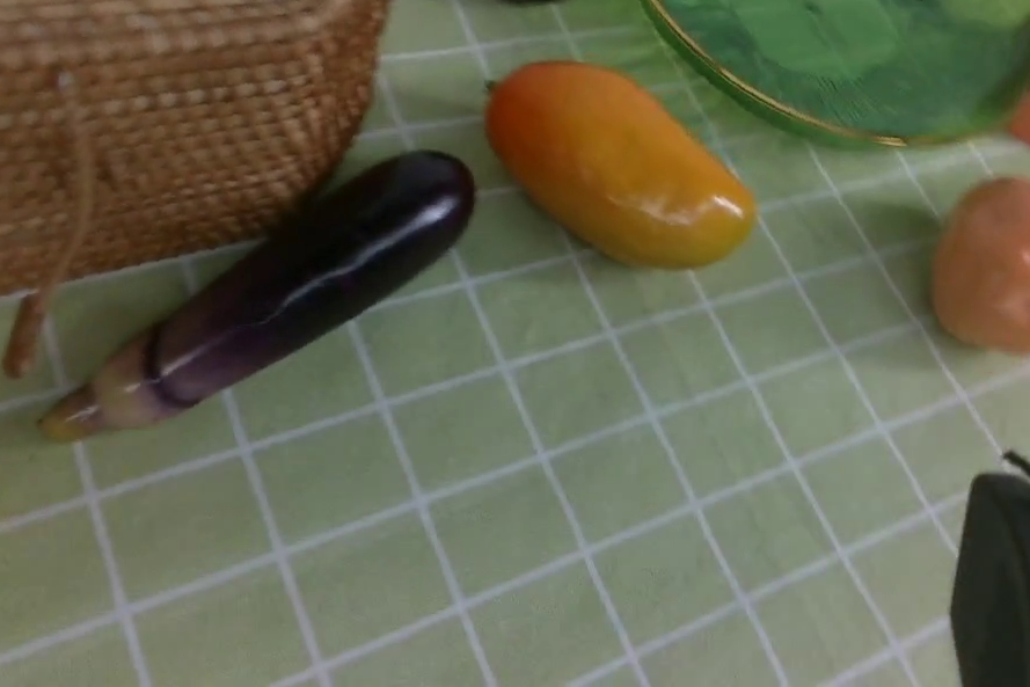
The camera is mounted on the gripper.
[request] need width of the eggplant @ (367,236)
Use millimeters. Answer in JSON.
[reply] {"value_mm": 34}
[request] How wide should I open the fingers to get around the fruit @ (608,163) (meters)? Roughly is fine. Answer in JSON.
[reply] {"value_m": 0.06}
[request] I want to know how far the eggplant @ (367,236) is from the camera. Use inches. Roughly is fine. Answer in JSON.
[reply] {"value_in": 14}
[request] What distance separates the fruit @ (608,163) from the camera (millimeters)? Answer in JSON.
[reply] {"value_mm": 396}
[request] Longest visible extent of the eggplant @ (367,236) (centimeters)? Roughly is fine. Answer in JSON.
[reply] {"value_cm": 16}
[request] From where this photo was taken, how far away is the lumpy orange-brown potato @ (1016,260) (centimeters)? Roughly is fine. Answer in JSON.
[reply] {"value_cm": 43}
